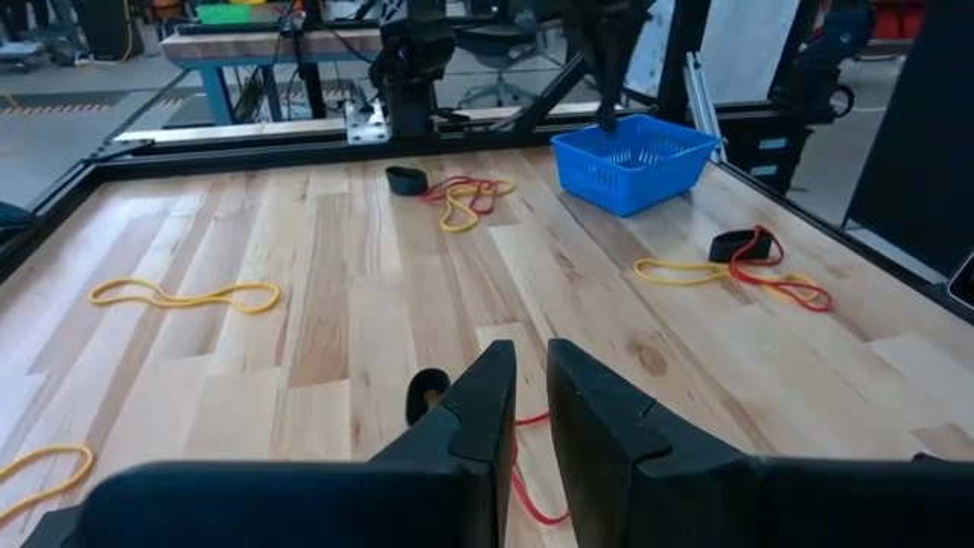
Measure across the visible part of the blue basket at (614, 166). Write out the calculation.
True span ≈ 16.7 cm
Edges: (562, 184), (718, 142)
Span in the image = √((718 - 562)² + (184 - 142)²) = 162 px
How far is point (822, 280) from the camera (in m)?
0.407
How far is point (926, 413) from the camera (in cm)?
29.4
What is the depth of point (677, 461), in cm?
5.7
